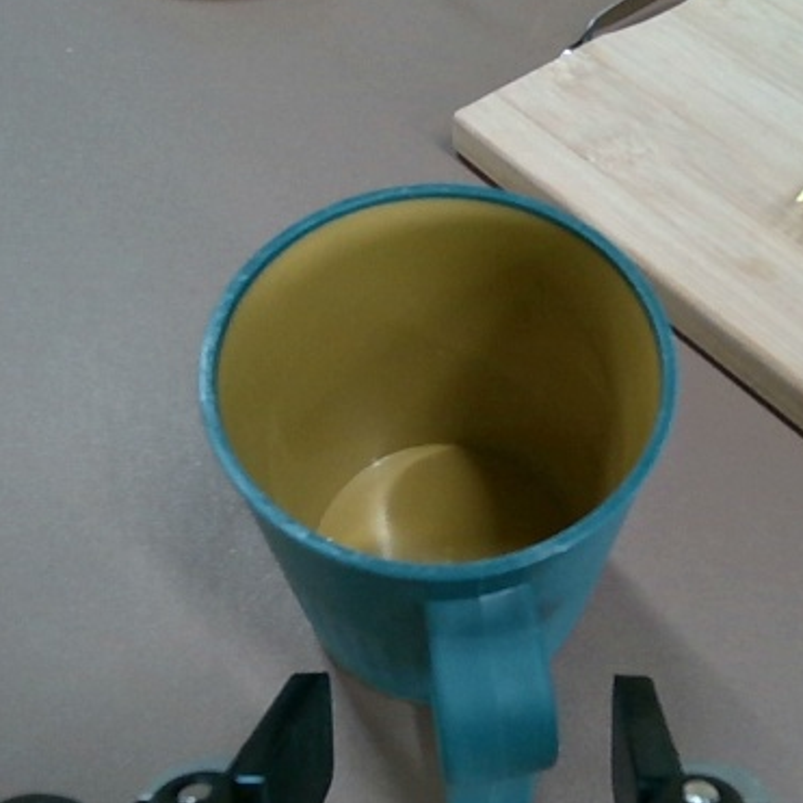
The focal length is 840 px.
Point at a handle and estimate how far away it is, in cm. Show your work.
Pixel: (488, 659)
Endpoints: (434, 711), (551, 695)
Size in the image = sqrt((551 - 434)**2 + (711 - 695)**2) = 118 px
True size ~ 1.8 cm
Distance from the camera = focal length * true size / size in the image = 840 * 1.8 / 118 = 12.8 cm
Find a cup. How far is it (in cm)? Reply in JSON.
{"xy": [436, 377], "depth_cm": 20.8}
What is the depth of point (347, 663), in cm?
18.4
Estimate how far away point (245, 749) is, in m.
0.13
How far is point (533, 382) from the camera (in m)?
0.20
